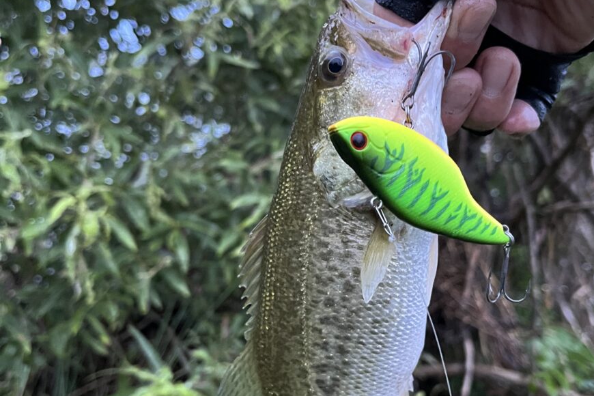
camera range to the green fishing lure at (x=414, y=179) (cm) = 21.7
additional distance the point at (x=416, y=275) beyond the point at (x=401, y=148) (cm) = 6.9
range to the point at (x=336, y=293) (cm) = 28.1
depth to the point at (x=355, y=332) (cm) = 28.3
range the green fishing lure at (x=414, y=179) to the point at (x=355, y=332) (cm) = 8.7
